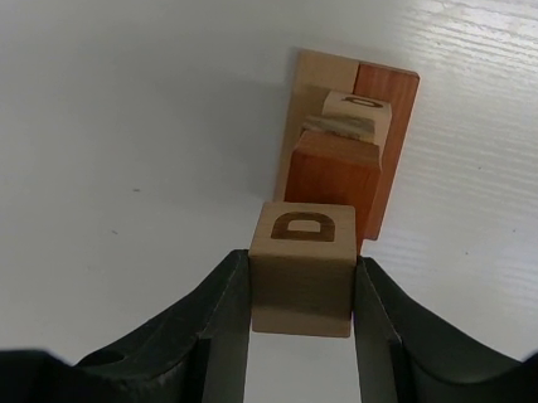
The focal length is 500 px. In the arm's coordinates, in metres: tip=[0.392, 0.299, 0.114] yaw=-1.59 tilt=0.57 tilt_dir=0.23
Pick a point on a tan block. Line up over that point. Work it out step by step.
Tan block: at (304, 242)
Going straight down, the gripper lands at: (299, 263)
Offset right in the picture: about 0.002 m
Offset up in the picture: about 0.010 m
Picture right, in the arm's axes = (cos(yaw), sin(yaw)) = (cos(-1.59), sin(-1.59)) = (-0.019, -1.000)
Picture up, in the arm's axes = (-sin(yaw), cos(yaw)) = (1.000, -0.019)
Move = offset right * picture right + offset up * picture up = 0.002 * (-0.019, -1.000) + 0.010 * (1.000, -0.019) = (0.010, -0.002) m
Target = tip + move = (0.392, 0.299) + (0.010, -0.002) = (0.402, 0.297) m
Length of the move = sqrt(0.010^2 + (-0.002)^2) = 0.010 m
Lined up to begin with (within 0.02 m)? 0.010 < 0.02, so yes
